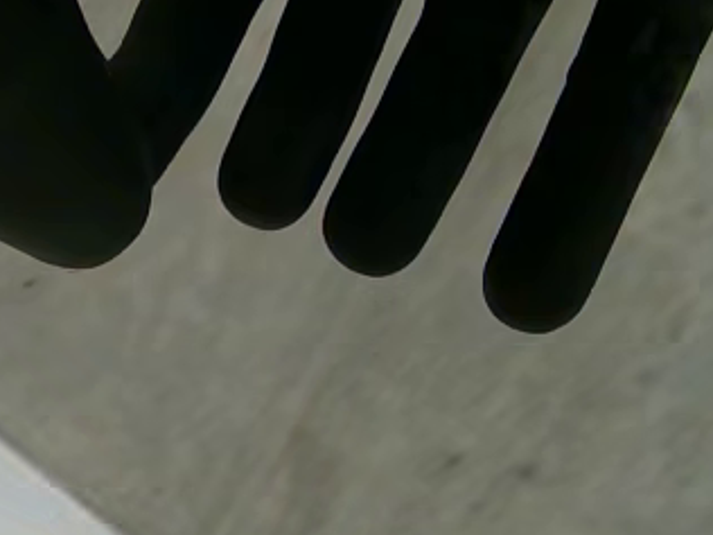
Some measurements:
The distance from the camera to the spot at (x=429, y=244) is 0.518 meters.
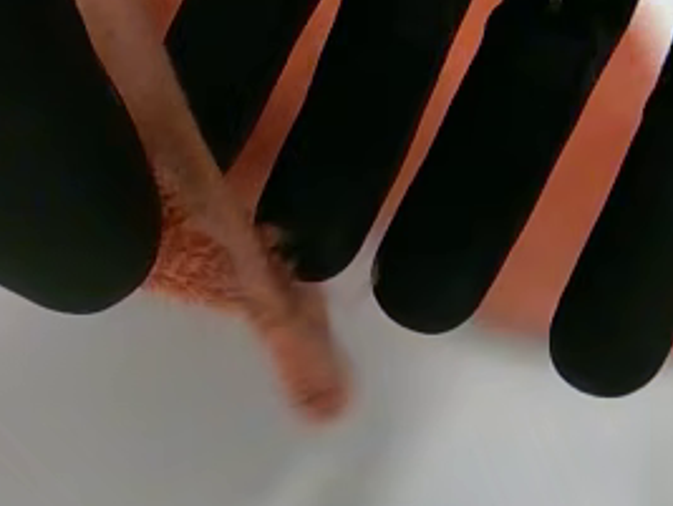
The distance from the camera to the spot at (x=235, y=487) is 0.197 meters.
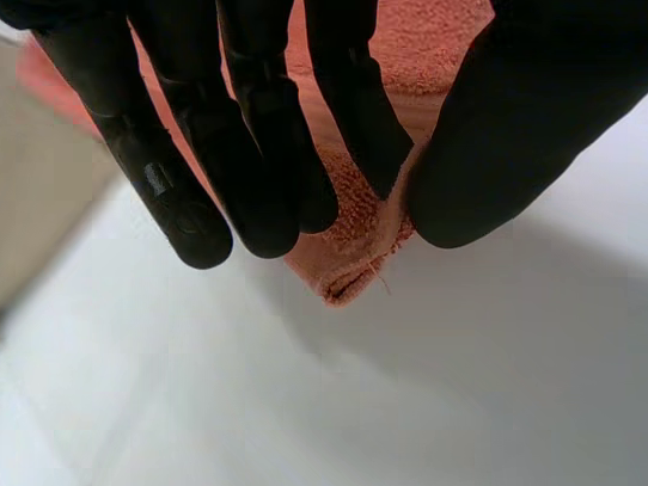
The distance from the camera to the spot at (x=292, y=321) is 0.194 meters.
